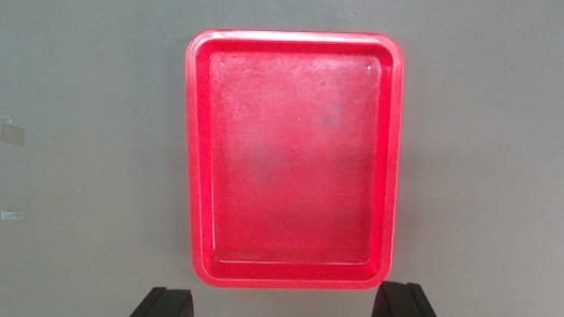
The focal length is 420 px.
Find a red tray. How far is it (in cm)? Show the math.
Pixel: (196, 171)
Endpoints: (291, 288), (295, 31)
Span in pixels = sqrt((295 - 291)**2 + (288 - 31)**2) = 257 px
Actual span ~ 33.1 cm
Depth = focal length * actual span / span in pixels = 420 * 33.1 / 257 = 54.1 cm
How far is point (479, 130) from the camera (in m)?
0.547
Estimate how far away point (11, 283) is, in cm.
58.2
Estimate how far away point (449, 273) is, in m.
0.585
